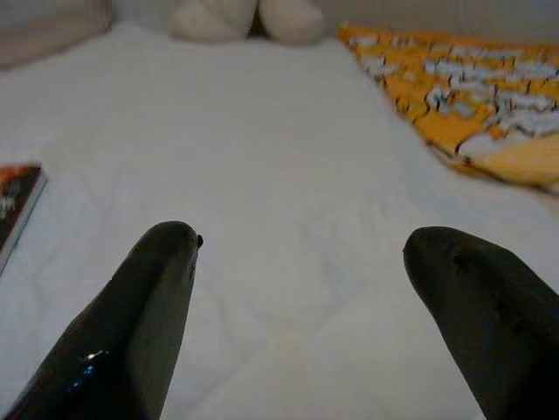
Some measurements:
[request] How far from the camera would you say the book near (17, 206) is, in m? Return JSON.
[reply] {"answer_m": 0.368}
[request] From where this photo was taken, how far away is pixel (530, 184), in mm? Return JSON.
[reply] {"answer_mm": 468}
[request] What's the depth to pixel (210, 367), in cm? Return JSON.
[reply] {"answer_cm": 26.7}
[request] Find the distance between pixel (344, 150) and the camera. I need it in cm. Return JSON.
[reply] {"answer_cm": 53.9}
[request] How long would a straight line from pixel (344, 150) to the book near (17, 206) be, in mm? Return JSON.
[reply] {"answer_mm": 419}
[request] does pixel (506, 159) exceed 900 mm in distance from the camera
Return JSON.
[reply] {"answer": false}
